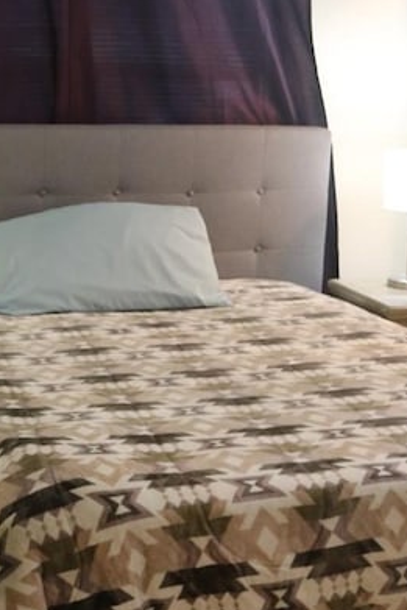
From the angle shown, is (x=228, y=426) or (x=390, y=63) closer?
(x=228, y=426)

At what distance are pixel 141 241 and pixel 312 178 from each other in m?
0.83

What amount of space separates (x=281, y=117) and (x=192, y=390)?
1750 mm

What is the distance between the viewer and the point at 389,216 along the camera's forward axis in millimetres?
4722

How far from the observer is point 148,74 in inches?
165

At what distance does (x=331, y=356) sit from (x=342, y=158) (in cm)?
151

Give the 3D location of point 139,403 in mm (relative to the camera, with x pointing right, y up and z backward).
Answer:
(-149, -224, -2781)

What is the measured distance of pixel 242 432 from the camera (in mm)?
2598

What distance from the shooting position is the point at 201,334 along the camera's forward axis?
347 centimetres

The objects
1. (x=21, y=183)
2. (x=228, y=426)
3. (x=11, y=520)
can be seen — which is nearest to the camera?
(x=11, y=520)

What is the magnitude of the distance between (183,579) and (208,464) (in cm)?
25

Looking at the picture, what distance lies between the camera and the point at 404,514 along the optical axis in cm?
240

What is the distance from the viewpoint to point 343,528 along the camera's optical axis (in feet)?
7.71

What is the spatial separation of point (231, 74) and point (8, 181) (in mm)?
922

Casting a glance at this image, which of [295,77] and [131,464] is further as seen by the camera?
[295,77]

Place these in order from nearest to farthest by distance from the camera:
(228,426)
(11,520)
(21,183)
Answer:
(11,520) → (228,426) → (21,183)

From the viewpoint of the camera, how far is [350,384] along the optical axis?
9.83 feet

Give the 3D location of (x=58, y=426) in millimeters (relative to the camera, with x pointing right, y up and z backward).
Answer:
(-308, -256, -2547)

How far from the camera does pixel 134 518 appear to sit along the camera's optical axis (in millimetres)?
2230

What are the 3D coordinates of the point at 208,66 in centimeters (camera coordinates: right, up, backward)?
(2, 86, -425)

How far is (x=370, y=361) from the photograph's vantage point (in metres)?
3.22

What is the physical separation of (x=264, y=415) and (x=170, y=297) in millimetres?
1106

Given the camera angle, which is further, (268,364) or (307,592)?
(268,364)
